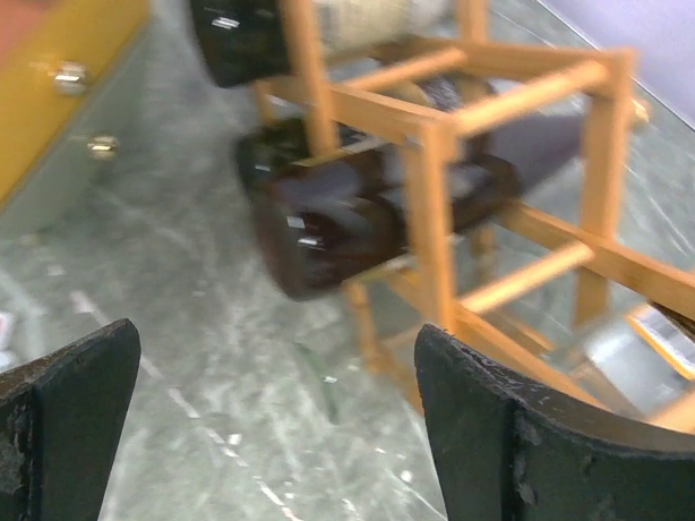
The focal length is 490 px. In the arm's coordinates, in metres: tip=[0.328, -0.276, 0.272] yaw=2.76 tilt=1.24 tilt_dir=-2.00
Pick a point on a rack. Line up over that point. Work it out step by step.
Rack: pixel (558, 73)
Where the gripper would land: (243, 407)
Gap right in the picture ≈ 0.142 m
Gap up in the picture ≈ 0.146 m
Picture right, in the arm's axes = (cos(yaw), sin(yaw)) = (cos(2.76), sin(2.76)) = (-0.928, 0.372)
Picture up, in the arm's axes = (-sin(yaw), cos(yaw)) = (-0.372, -0.928)
Move = gap right × picture right + gap up × picture up = 0.142 × (-0.928, 0.372) + 0.146 × (-0.372, -0.928) = (-0.186, -0.083) m
Goal = tip + move = (0.328, -0.276) + (-0.186, -0.083) = (0.142, -0.359) m
Length of the move = √((-0.186)² + (-0.083)²) = 0.204 m
Already lined up (within 0.02 m)? 0.204 ≥ 0.02, so no
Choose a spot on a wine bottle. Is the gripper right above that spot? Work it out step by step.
Wine bottle: pixel (238, 25)
Where the gripper would land: (243, 407)
Gap right in the picture ≈ -0.020 m
Gap up in the picture ≈ 0.209 m
Picture right, in the arm's axes = (cos(yaw), sin(yaw)) = (cos(2.76), sin(2.76)) = (-0.928, 0.372)
Picture up, in the arm's axes = (-sin(yaw), cos(yaw)) = (-0.372, -0.928)
Move = gap right × picture right + gap up × picture up = -0.020 × (-0.928, 0.372) + 0.209 × (-0.372, -0.928) = (-0.059, -0.201) m
Goal = tip + move = (0.328, -0.276) + (-0.059, -0.201) = (0.269, -0.477) m
Length of the move = √((-0.059)² + (-0.201)²) = 0.209 m
Lined up (within 0.02 m)? 0.209 ≥ 0.02, so no
